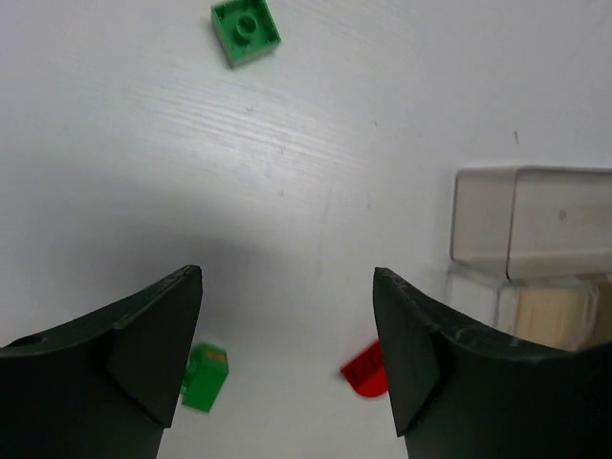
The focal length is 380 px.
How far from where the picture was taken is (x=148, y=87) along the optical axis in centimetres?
23.3

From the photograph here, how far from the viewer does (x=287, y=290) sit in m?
0.28

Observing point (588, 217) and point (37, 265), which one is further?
point (588, 217)

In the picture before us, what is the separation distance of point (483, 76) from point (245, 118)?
19.0 centimetres

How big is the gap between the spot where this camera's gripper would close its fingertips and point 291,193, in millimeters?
125

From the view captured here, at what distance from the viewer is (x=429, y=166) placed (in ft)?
0.95

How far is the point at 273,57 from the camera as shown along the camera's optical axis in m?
0.25

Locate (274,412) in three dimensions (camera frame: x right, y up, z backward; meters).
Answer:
(-0.018, -0.139, -0.289)

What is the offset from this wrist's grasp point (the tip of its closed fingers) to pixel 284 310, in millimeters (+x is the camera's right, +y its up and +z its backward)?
(-5, -40, -129)

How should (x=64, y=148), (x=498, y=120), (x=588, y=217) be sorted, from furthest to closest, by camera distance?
(x=588, y=217), (x=498, y=120), (x=64, y=148)

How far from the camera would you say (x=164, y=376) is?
11.1 cm

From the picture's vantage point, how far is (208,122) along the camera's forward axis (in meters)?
0.24

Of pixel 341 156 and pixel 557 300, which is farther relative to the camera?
pixel 557 300

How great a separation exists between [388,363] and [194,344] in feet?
0.58

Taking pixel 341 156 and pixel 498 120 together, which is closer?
pixel 341 156

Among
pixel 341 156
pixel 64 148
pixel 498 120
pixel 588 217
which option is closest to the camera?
pixel 64 148

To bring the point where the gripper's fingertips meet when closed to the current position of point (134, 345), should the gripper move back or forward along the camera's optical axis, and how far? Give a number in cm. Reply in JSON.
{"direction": "back", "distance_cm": 5.8}

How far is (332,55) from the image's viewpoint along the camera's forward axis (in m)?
0.26

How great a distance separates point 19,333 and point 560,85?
17.49 inches

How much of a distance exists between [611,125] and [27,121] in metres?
0.45

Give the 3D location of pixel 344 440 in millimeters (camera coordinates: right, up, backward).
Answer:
(38, -172, -309)

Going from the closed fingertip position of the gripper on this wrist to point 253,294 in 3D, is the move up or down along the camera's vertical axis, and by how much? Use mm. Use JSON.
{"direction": "down", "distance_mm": 27}

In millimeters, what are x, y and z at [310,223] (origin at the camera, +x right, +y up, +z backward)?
(8, 7, -273)

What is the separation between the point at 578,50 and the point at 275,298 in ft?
1.05

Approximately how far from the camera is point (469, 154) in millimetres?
297

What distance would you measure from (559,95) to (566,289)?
0.17 meters

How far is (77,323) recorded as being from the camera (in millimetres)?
88
